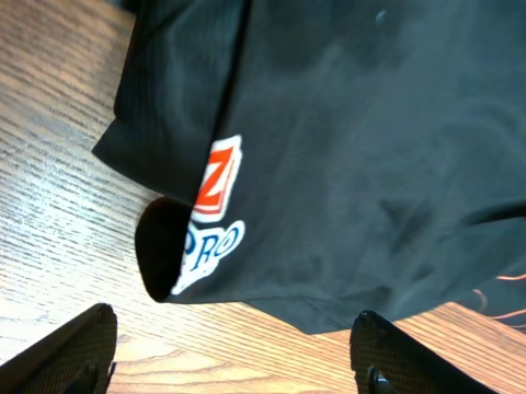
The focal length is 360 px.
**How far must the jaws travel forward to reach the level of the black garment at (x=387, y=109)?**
74 mm.

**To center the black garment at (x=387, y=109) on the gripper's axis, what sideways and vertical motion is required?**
62 mm to the right, 41 mm up.

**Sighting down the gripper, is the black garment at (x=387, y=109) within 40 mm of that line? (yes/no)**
No.

